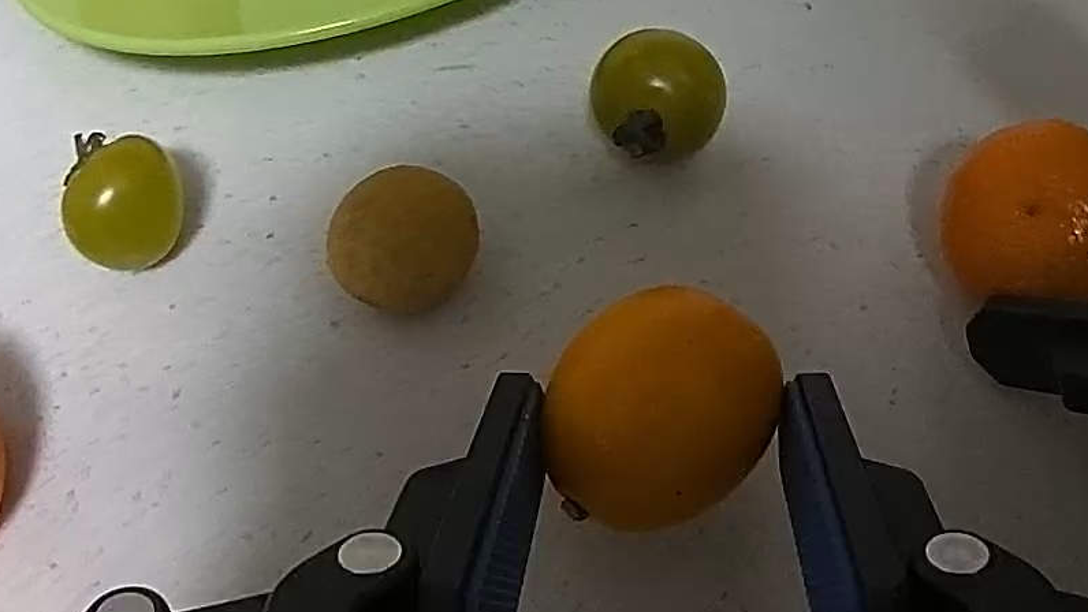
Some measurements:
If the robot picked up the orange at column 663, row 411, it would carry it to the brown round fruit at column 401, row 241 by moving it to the left in the frame.
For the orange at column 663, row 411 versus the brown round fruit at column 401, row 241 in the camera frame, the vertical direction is down.
